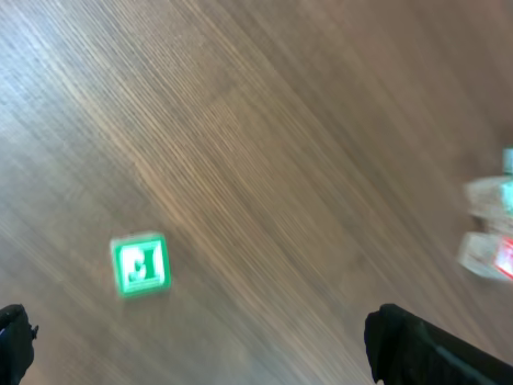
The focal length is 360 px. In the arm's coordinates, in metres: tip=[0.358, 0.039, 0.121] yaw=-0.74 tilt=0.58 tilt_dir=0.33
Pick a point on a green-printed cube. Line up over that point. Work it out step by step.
Green-printed cube: at (139, 251)
Spot straight below the gripper: (145, 266)
Gap right in the image ≈ -0.002 m
Gap up in the image ≈ 0.009 m
Image right, in the arm's axes = (cos(yaw), sin(yaw)) = (cos(-0.74), sin(-0.74)) = (0.738, -0.674)
Image up, in the arm's axes = (-sin(yaw), cos(yaw)) = (0.674, 0.738)
Move = gap right × image right + gap up × image up = -0.002 × (0.738, -0.674) + 0.009 × (0.674, 0.738) = (0.005, 0.008) m
New position = tip + move = (0.358, 0.039) + (0.005, 0.008) = (0.363, 0.047) m
Distance to move = √(0.005² + 0.008²) = 0.009 m
Lined up already (within 0.02 m)? 0.009 < 0.02, so yes
